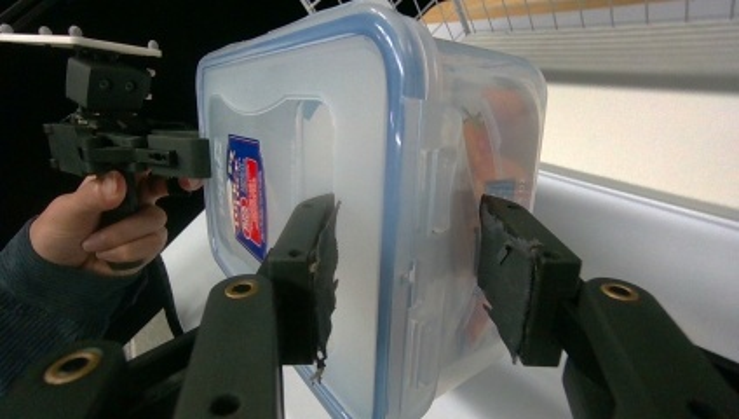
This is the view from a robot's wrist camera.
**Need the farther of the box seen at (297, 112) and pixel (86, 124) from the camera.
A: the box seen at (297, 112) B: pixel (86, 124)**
B

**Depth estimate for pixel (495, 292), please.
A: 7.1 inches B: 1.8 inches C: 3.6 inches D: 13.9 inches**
C

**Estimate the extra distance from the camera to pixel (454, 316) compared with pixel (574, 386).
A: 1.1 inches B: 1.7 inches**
B

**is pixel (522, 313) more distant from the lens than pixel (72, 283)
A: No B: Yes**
A

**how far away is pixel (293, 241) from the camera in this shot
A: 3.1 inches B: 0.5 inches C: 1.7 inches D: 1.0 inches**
A

